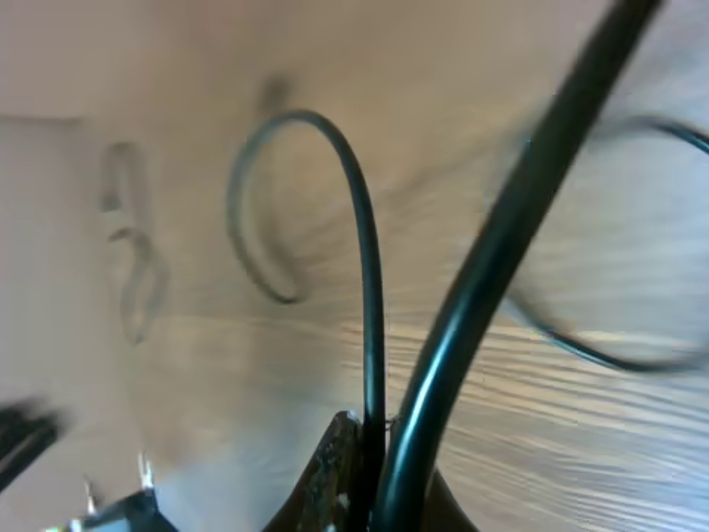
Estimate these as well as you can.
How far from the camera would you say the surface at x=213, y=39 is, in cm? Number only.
51
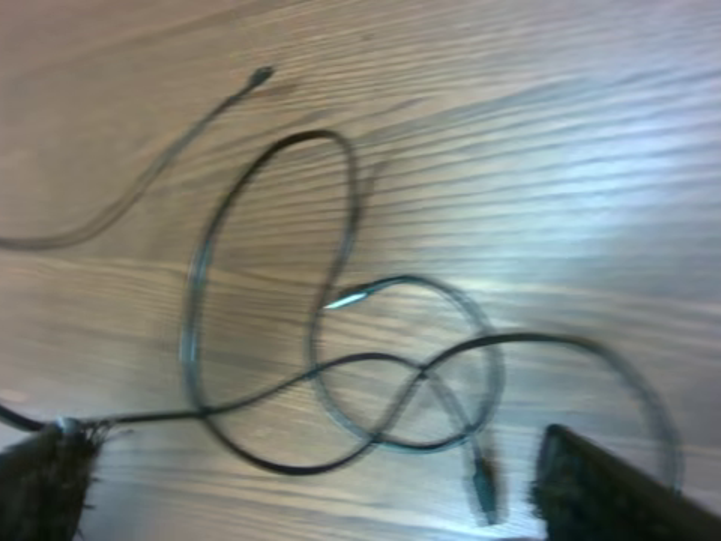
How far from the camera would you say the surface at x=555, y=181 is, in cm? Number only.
30
